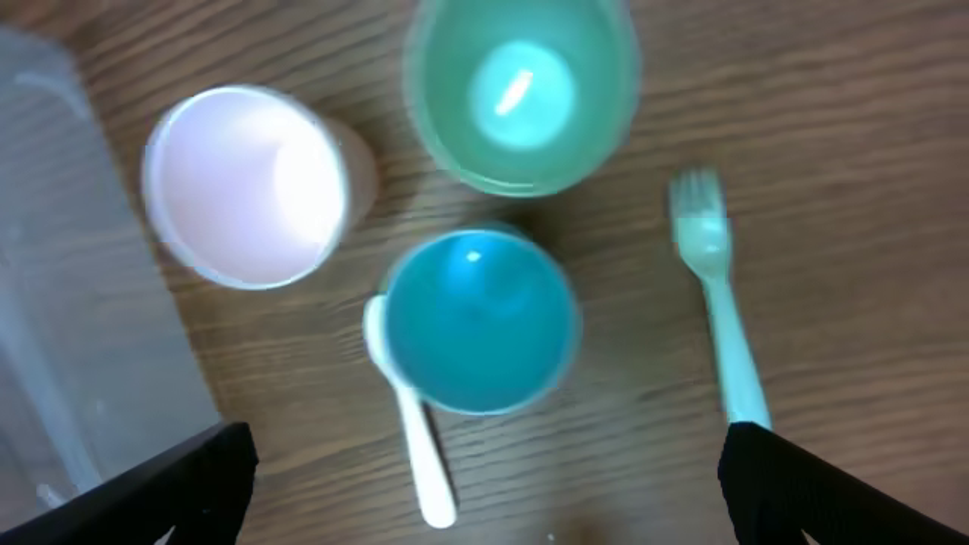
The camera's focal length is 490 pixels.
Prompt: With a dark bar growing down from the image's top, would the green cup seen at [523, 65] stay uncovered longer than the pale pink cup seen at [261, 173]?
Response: no

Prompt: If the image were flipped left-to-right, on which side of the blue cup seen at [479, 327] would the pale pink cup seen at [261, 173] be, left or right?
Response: right

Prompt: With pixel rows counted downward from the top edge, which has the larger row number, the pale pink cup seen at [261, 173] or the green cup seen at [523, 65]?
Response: the pale pink cup

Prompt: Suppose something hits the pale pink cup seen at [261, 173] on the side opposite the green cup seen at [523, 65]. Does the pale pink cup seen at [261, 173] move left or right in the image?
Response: right

